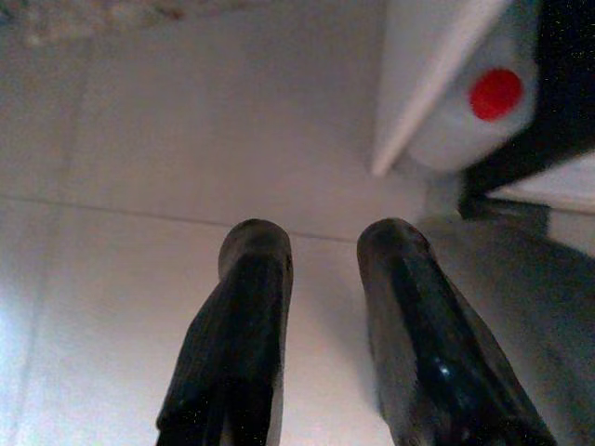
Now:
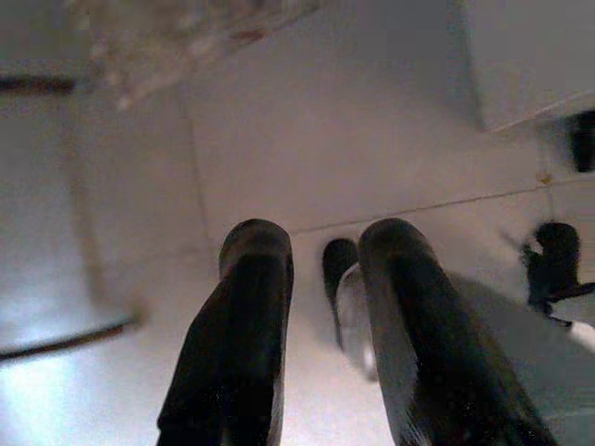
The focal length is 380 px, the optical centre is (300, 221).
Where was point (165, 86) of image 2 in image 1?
[77, 37]
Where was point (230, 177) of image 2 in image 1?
[102, 141]
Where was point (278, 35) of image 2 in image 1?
[198, 21]
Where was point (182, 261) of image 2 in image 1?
[25, 209]
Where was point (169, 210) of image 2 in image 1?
[33, 155]
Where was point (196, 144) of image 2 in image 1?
[83, 100]
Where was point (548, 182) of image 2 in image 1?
hidden
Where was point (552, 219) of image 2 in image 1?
hidden
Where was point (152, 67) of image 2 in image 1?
[71, 16]
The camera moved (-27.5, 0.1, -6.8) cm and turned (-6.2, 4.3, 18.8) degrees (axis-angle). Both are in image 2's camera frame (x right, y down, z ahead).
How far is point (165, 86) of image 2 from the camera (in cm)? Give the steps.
In image 1: (77, 37)
Lens distortion: small
Corrected for the turn = (77, 37) rotated by (6.2, -4.3, -18.8) degrees = (-37, 70)
Disparity in x = -37 - 165 = -202 px
Pixels from centre = -37 - 300 = -337 px
Depth = (focal length · move right - pixels from centre · move ahead) / disparity = (380 · (-27.5) - (-337) · (-6.8)) / (-202) = (-10450 - 2291.6) / (-202) = -12741.6 / (-202) = 63.1 cm
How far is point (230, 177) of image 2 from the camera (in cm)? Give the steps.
In image 1: (102, 141)
Lens distortion: small
Corrected for the turn = (102, 141) rotated by (6.2, -4.3, -18.8) degrees = (37, 171)
Disparity in x = 37 - 230 = -193 px
Pixels from centre = 37 - 300 = -263 px
Depth = (focal length · move right - pixels from centre · move ahead) / disparity = (380 · (-27.5) - (-263) · (-6.8)) / (-193) = (-10450 - 1788.4) / (-193) = -12238.4 / (-193) = 63.4 cm
